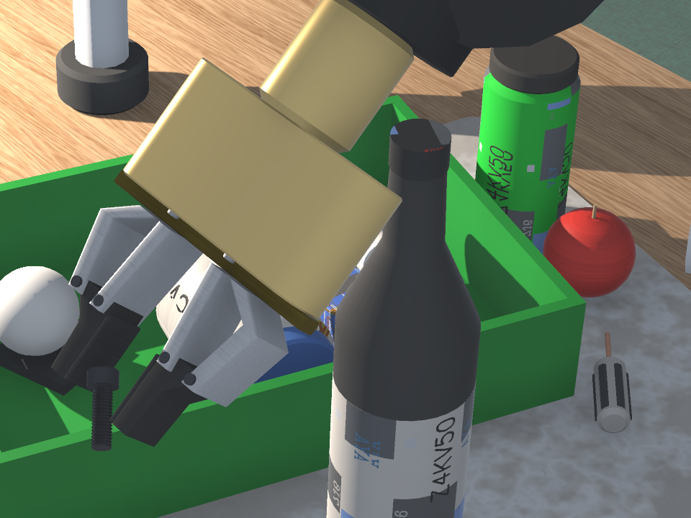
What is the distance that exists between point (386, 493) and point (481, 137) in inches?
14.61

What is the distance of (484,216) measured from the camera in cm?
136.9

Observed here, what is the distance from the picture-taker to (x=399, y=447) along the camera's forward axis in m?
1.085

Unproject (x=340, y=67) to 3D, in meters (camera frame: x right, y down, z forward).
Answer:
(-0.002, -0.070, 0.764)

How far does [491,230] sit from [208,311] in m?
0.612

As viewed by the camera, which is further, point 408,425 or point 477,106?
point 477,106

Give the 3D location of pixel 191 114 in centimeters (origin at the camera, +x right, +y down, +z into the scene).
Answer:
(-5.9, -5.5, 79.6)

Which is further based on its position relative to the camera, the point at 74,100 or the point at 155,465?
the point at 74,100

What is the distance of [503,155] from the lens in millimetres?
1391

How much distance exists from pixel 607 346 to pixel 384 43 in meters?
0.620

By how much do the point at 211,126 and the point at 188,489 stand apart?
1.555ft

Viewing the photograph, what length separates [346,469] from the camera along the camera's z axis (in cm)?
111.2

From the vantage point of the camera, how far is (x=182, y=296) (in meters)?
1.272

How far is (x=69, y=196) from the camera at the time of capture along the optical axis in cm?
138.4

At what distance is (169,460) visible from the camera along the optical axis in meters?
1.203

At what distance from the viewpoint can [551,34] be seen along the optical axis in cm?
76.8

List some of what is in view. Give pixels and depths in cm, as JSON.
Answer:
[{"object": "bottle", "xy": [405, 354], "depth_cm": 105.1}, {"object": "ball", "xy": [37, 311], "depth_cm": 128.7}]

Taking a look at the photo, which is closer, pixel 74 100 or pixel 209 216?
pixel 209 216
